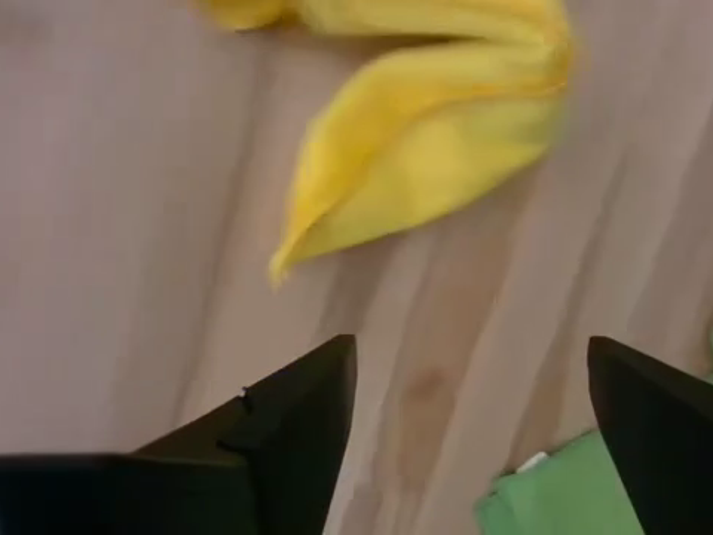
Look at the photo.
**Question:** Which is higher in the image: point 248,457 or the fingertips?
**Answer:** The fingertips.

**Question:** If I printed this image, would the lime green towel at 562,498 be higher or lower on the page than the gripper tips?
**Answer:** Lower.

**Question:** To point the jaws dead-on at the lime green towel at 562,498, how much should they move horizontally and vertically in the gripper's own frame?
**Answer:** Right by 7.1cm / down by 17.6cm.

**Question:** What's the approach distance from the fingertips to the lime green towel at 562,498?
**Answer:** 13.3cm.

